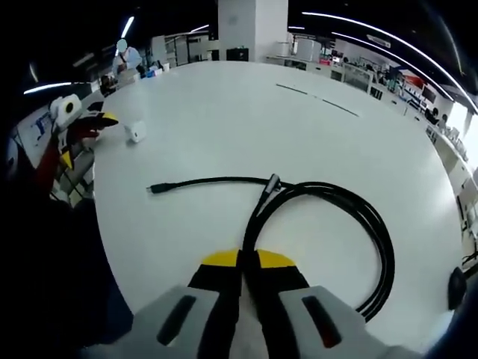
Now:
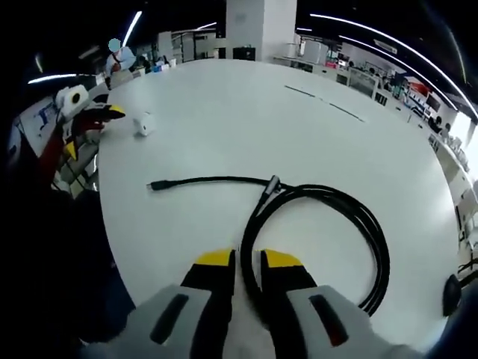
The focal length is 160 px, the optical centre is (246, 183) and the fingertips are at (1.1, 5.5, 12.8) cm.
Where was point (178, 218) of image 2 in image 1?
[175, 220]
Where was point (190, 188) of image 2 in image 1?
[189, 190]
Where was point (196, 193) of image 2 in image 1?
[194, 195]
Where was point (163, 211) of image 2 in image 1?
[162, 214]
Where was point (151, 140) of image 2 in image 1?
[144, 146]
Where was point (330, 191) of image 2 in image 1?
[331, 188]
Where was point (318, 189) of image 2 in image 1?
[319, 186]
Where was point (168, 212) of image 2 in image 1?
[166, 215]
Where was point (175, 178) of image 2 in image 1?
[174, 180]
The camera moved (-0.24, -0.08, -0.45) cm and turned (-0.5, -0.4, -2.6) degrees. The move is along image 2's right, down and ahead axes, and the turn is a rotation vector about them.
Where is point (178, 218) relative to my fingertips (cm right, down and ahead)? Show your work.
In image 1: (175, 220)
Lens distortion: small
Without the rotation = (175, 220) rotated by (0.5, 0.4, 2.6) degrees = (175, 215)
Disparity in x = 175 − 178 = -3 px, too small to triangulate
Depth ≈ 14.6 cm
Right of the camera ≈ -6.7 cm
Down from the camera ≈ 3.4 cm
From the fingertips = (right, down, depth) − fingertips = (-6.7, 3.4, 14.6) − (1.1, 5.5, 12.8) = (-7.8, -2.1, 1.8) cm
Is that point where the fingertips would close? no
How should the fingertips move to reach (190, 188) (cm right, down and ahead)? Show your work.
In image 1: (189, 190)
Lens distortion: small
Without the rotation = (189, 190) rotated by (0.5, 0.4, 2.6) degrees = (190, 186)
Disparity in y = 186 − 188 = -2 px, too small to triangulate
Depth ≈ 17.2 cm
Right of the camera ≈ -6.3 cm
Down from the camera ≈ 0.5 cm
From the fingertips = (right, down, depth) − fingertips = (-6.3, 0.5, 17.2) − (1.1, 5.5, 12.8) = (-7.4, -5.0, 4.4) cm
Is that point where the fingertips would close? no
